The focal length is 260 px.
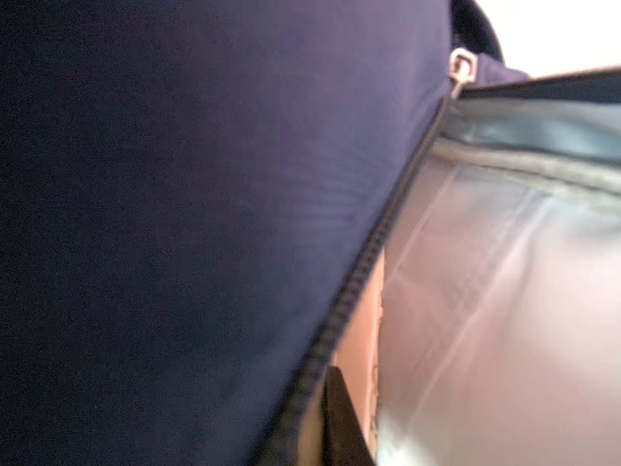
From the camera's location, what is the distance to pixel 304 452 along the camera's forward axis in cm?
6.7

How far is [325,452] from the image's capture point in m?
0.072

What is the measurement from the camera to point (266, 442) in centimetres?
6.1

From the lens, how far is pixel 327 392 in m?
0.079

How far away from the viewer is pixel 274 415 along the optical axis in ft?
0.211

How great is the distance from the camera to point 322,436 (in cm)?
7.4

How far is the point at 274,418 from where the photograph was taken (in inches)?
2.52

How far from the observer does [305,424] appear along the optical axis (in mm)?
66
